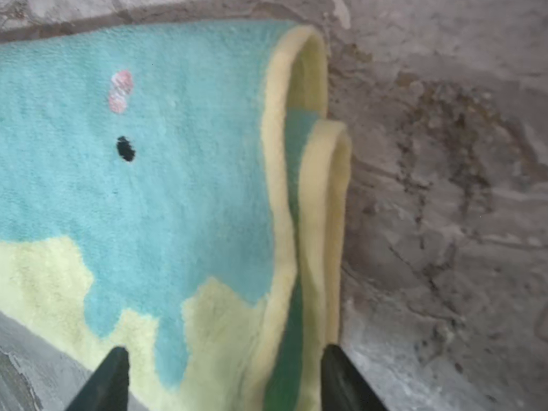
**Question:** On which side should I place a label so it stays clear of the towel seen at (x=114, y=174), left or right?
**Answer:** right

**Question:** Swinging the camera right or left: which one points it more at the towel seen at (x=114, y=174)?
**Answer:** left

